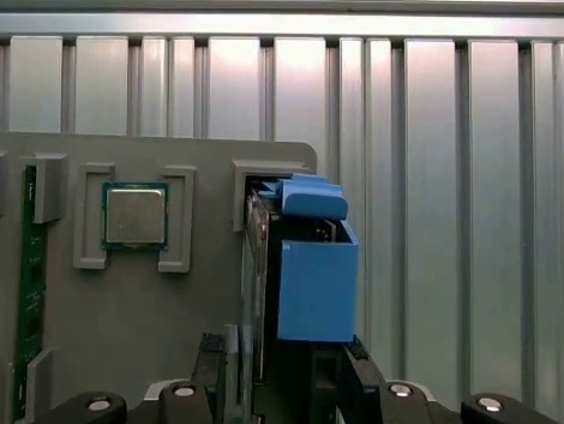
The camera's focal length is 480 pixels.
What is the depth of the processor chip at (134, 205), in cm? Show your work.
True size ≈ 3.5 cm
Endpoints: (134, 183), (134, 246)
Size in pixels = 246 − 183 = 63 px
Distance = focal length × true size / size in pixels = 480 × 3.5 / 63 = 26.7 cm
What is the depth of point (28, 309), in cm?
25.4
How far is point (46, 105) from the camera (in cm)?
28.2
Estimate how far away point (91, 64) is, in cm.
28.4
